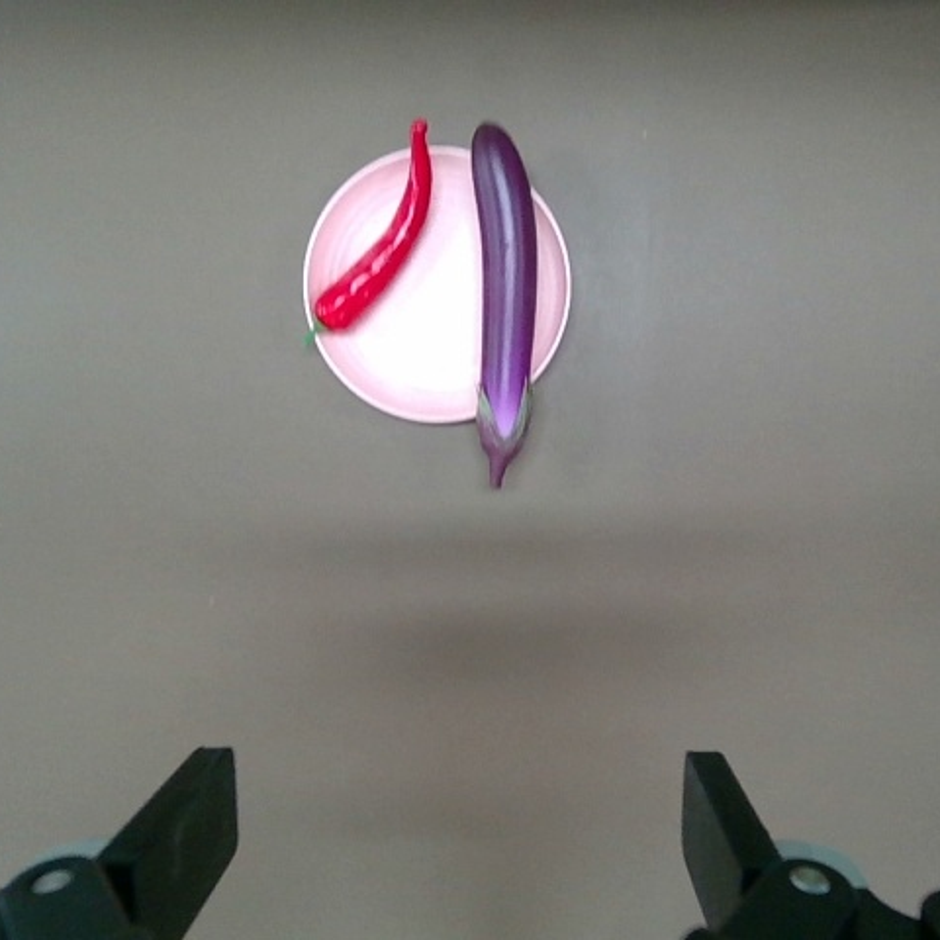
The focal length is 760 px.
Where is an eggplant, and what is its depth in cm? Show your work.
Pixel: (502, 275)
Opposite edges: (502, 127), (512, 458)
Apparent size = sqrt((512 - 502)**2 + (458 - 127)**2) = 331 px
Actual size ~ 22.8 cm
Depth = focal length * actual size / apparent size = 760 * 22.8 / 331 = 52.4 cm
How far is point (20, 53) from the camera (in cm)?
56.5
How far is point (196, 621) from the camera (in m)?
0.61
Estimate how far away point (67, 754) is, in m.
0.63
